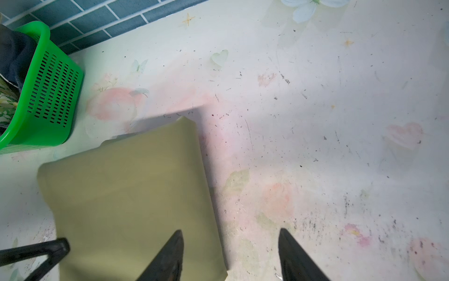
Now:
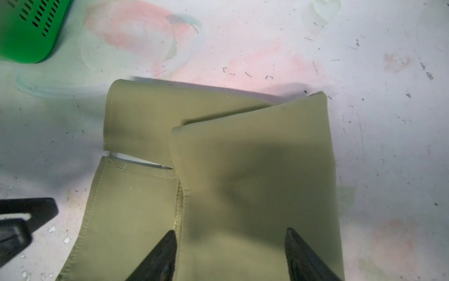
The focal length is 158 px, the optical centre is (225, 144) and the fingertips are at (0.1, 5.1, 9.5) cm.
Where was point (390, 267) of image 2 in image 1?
[276, 216]
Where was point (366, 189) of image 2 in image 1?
[256, 168]
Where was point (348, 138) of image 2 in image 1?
[241, 137]
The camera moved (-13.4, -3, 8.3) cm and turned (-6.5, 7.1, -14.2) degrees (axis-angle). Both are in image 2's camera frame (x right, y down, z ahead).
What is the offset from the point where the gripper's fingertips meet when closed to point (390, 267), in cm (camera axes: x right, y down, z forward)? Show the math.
Match in image 1: (276, 216)
Lens distortion: small
Corrected for the turn = (276, 216) rotated by (6.5, -7.1, 14.2) degrees = (238, 201)
Disparity in x = 238 - 390 = -152 px
Pixels from centre = 238 - 225 = 13 px
Depth = (focal length * move right - pixels from centre * move ahead) / disparity = (158 * (-13.4) - 13 * 8.3) / (-152) = (-2117.2 - 107.9) / (-152) = -2225.1 / (-152) = 14.6 cm
Right of the camera ~ 15.3 cm
Down from the camera ~ 10.6 cm
Offset = (right, down, depth) - fingertips = (15.3, 10.6, 14.6) - (0.1, 5.1, 9.5) = (15.2, 5.5, 5.1) cm
Between the fingers? no
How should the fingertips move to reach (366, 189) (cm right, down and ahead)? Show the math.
Match in image 1: (256, 168)
Lens distortion: small
Corrected for the turn = (256, 168) rotated by (6.5, -7.1, 14.2) degrees = (232, 154)
Disparity in x = 232 - 366 = -134 px
Pixels from centre = 232 - 225 = 7 px
Depth = (focal length * move right - pixels from centre * move ahead) / disparity = (158 * (-13.4) - 7 * 8.3) / (-134) = (-2117.2 - 58.1) / (-134) = -2175.3 / (-134) = 16.2 cm
Right of the camera ~ 14.5 cm
Down from the camera ~ 4.3 cm
Offset = (right, down, depth) - fingertips = (14.5, 4.3, 16.2) - (0.1, 5.1, 9.5) = (14.4, -0.8, 6.7) cm
Between the fingers? no
